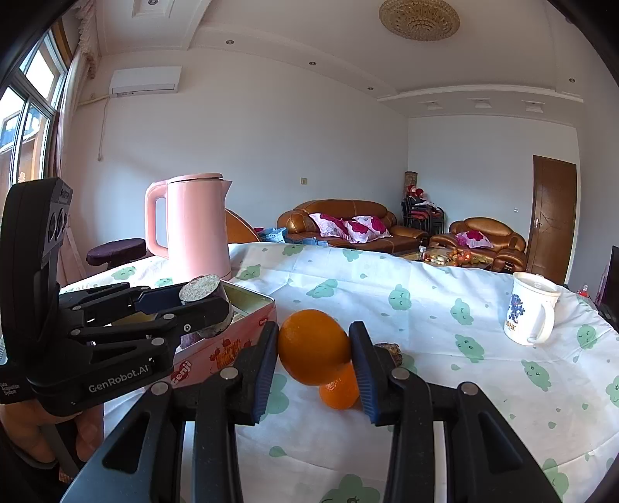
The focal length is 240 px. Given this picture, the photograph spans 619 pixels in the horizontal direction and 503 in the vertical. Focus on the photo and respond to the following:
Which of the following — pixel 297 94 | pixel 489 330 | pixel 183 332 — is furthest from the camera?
pixel 297 94

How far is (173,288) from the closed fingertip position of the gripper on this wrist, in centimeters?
11.7

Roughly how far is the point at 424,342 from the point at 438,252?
212.9cm

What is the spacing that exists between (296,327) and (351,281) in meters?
0.363

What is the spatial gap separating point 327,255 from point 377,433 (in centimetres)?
38.6

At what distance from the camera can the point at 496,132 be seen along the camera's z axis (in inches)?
105.62

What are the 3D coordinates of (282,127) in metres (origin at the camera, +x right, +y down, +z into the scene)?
(-0.374, -1.756, 2.610)

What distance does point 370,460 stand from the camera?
13.4 centimetres

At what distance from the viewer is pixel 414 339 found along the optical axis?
0.978ft

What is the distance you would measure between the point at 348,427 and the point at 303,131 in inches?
128.34

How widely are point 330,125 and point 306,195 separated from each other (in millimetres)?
1143

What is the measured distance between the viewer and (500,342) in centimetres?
26.5

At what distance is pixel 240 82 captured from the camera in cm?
210.2

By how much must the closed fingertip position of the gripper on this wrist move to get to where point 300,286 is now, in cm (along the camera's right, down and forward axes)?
(-2.6, 0.2, 34.3)

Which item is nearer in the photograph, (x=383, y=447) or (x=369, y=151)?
(x=383, y=447)

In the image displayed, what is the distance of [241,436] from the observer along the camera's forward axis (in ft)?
0.507

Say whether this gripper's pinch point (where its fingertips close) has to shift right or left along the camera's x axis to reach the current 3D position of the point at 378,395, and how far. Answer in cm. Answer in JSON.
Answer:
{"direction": "right", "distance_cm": 2.1}

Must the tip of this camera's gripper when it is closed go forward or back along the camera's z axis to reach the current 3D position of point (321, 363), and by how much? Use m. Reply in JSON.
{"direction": "back", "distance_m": 0.028}

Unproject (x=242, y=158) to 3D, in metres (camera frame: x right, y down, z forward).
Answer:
(-0.796, -1.242, 2.439)

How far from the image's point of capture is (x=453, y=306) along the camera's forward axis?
0.377 meters

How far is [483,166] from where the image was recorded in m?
3.053

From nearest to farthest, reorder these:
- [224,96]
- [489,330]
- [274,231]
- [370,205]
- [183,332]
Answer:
[183,332]
[489,330]
[274,231]
[224,96]
[370,205]

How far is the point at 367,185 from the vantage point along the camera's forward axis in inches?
145.33

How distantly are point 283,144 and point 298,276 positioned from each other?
2.712 metres

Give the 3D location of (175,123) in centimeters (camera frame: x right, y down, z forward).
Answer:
(-143.5, -150.6, 185.5)

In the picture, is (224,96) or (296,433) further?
(224,96)

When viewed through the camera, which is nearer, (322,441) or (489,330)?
(322,441)
